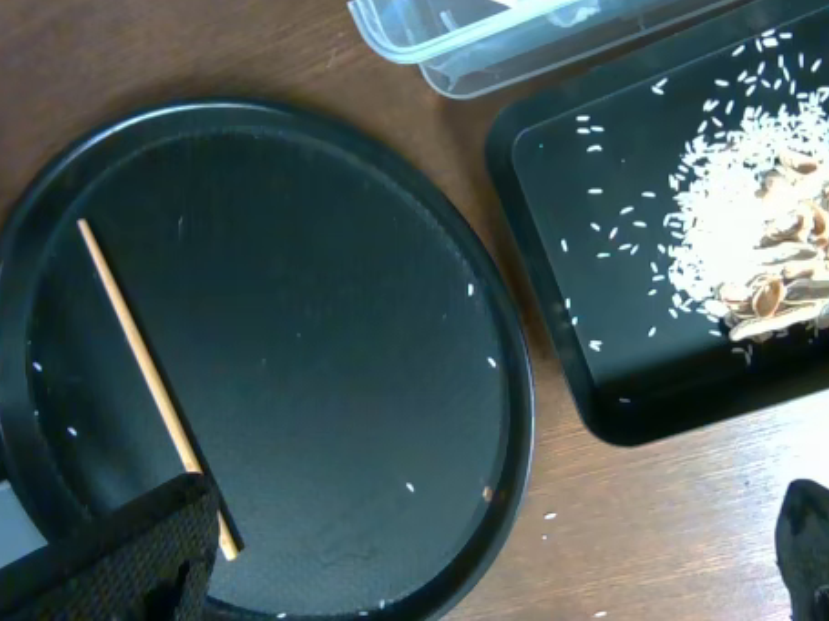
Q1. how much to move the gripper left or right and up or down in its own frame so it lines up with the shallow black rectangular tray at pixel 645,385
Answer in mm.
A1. The alignment correction needed for the shallow black rectangular tray at pixel 645,385 in the end effector's frame is 86 mm to the right and 119 mm down.

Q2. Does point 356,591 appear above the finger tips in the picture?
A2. No.

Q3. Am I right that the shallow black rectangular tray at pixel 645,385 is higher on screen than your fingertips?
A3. Yes.

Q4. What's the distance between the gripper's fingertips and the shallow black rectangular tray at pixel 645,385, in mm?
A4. The fingertips are 260 mm from the shallow black rectangular tray at pixel 645,385.

